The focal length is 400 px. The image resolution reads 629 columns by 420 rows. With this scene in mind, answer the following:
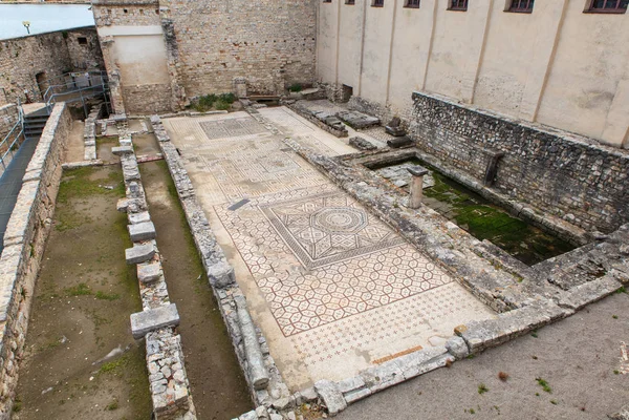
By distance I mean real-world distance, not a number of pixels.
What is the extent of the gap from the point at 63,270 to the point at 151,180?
411 centimetres

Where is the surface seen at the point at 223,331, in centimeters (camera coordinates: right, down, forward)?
(-137, 183, 604)

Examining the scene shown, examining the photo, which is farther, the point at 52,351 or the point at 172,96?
the point at 172,96

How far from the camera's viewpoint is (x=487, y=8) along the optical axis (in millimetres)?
9953

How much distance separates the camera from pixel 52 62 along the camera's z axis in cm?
1723

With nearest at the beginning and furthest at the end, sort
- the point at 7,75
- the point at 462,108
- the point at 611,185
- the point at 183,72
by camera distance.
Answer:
1. the point at 611,185
2. the point at 462,108
3. the point at 7,75
4. the point at 183,72

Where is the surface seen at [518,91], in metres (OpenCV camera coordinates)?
(4.93, -2.85, 9.67)

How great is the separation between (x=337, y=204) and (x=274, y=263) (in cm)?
268

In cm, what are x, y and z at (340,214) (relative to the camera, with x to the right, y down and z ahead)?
(58, 11, 907)

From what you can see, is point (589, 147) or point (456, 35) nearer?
point (589, 147)

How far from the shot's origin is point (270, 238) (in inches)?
322

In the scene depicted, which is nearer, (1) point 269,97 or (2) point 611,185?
(2) point 611,185

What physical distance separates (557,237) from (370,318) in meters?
4.97

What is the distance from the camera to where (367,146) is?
1262 centimetres

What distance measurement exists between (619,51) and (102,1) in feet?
52.9

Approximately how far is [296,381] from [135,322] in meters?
2.33

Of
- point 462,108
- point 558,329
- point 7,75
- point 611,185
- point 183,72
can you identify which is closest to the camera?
point 558,329

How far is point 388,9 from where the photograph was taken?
1365cm

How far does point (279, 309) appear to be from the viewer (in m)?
6.38

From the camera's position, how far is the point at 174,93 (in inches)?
663

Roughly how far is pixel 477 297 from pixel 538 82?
5.61 metres

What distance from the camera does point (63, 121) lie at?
13.1 metres

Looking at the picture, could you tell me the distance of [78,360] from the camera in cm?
537
